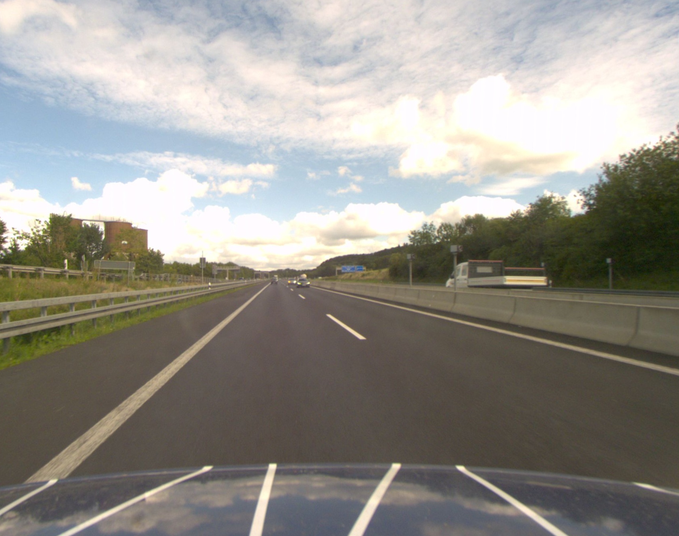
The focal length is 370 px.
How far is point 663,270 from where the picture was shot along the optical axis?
3046cm

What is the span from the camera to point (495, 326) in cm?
1178

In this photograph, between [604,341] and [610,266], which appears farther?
[610,266]

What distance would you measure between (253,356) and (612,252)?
35.3 m

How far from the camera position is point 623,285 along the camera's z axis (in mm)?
31284

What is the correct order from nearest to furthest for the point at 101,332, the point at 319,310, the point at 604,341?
the point at 604,341, the point at 101,332, the point at 319,310

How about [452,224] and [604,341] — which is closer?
[604,341]

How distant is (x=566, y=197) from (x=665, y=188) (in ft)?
70.7

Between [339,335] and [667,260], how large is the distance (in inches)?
1181

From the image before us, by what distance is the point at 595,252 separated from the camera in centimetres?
3282

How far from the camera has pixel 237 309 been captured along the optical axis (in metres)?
18.2

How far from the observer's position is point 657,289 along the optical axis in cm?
2850

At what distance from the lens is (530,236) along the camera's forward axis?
1717 inches

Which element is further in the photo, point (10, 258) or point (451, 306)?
point (10, 258)

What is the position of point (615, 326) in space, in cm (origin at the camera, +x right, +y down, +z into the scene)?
(535, 120, 844)

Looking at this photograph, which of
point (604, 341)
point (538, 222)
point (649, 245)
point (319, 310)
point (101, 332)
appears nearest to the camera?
point (604, 341)

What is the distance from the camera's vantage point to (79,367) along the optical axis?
6329 millimetres

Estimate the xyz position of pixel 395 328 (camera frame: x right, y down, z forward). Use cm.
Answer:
(155, 187, 1159)

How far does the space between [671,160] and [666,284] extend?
27.1 feet

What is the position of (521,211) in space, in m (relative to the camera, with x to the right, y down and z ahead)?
(20.46, -6.53, 47.88)

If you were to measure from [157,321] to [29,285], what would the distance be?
644cm

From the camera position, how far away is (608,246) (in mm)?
33634

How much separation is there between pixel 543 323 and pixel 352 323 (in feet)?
17.4
